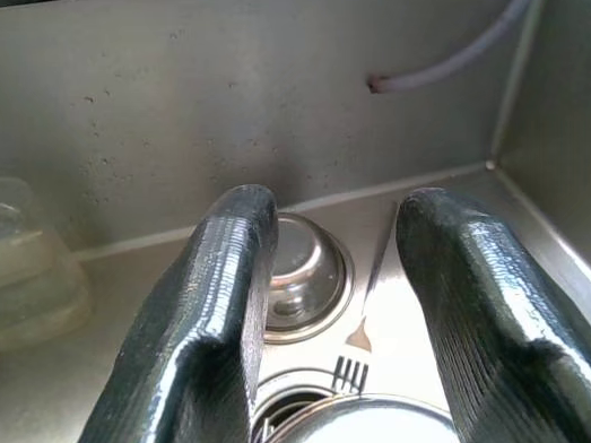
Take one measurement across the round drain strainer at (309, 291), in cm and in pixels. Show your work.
Actual size ≈ 9.3 cm
Endpoints: (303, 338), (319, 226)
Size in the image = √((319 − 303)² + (338 − 226)²) = 113 px
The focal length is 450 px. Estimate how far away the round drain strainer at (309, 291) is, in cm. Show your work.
Distance = focal length × actual size ÷ size in the image = 450 × 9.3 ÷ 113 = 37.0 cm
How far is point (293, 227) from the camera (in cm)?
38.4
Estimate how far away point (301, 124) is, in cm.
38.4
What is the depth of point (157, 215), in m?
0.404
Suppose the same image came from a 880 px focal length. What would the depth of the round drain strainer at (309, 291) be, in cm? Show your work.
Distance = focal length × actual size ÷ size in the image = 880 × 9.3 ÷ 113 = 72.4 cm
